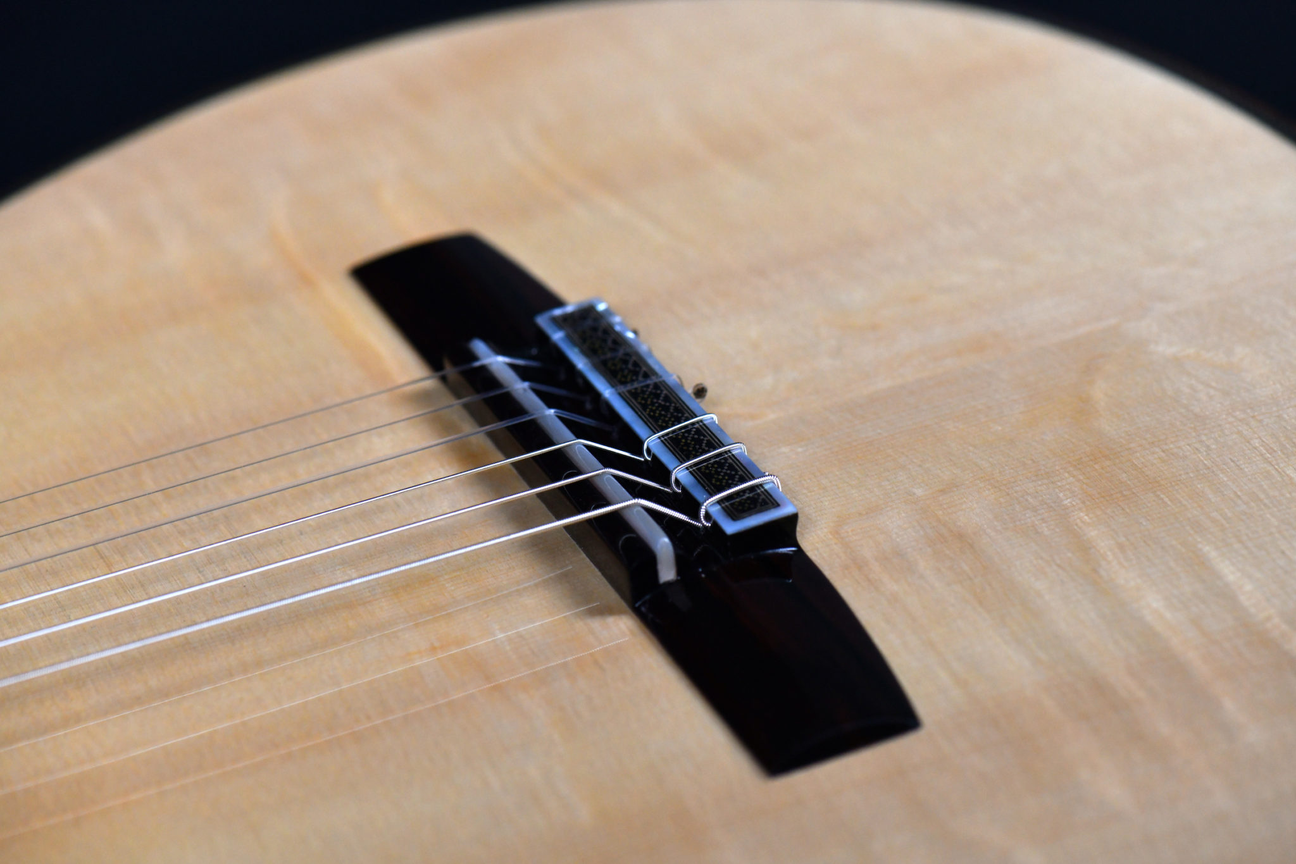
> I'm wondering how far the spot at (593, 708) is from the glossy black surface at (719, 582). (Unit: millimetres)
40 mm
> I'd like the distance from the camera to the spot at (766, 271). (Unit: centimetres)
48.2 cm
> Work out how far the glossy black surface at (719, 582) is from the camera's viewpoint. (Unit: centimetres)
38.8 cm
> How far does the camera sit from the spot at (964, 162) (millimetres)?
514 mm
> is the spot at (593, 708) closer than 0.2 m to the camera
no
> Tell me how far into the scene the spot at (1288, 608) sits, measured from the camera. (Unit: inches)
14.7 in
